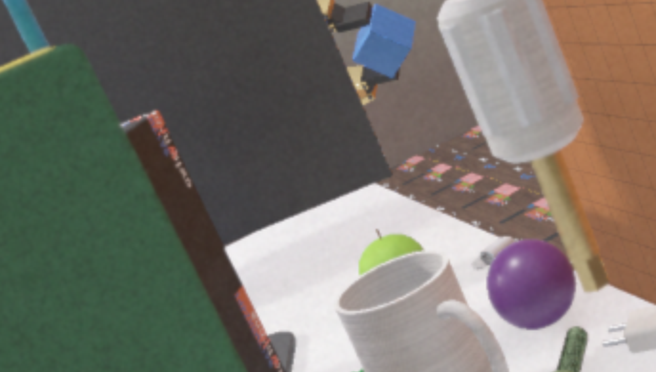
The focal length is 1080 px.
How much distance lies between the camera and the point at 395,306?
65.9 centimetres

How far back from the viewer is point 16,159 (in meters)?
0.20

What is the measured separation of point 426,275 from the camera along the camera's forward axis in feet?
2.39

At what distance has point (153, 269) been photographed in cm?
20.8

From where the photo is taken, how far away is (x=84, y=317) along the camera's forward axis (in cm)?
20.5

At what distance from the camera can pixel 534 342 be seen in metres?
0.78
